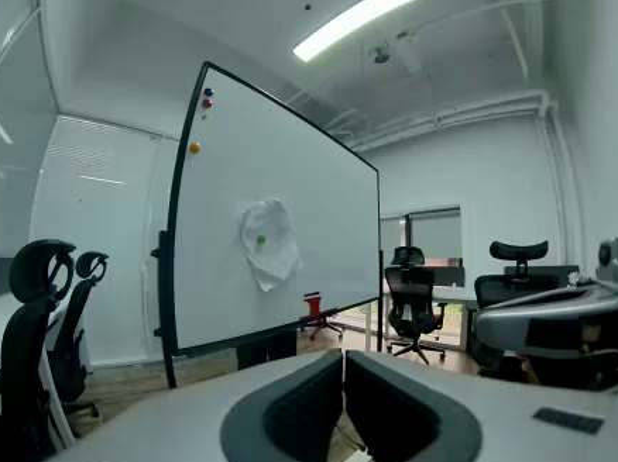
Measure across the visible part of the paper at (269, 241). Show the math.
Physical size ≈ 28.5 cm
Opposite edges: (258, 203), (282, 281)
Size in the image = √((282 - 258)² + (281 - 203)²) = 82 px
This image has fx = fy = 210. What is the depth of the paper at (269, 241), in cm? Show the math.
Depth = focal length · physical size / size in the image = 210 · 28.5 / 82 = 73.0 cm
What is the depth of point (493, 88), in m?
1.97
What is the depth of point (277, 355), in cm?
129.2
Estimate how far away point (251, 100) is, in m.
0.65
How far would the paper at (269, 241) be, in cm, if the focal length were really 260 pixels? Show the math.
Depth = focal length · physical size / size in the image = 260 · 28.5 / 82 = 90.4 cm
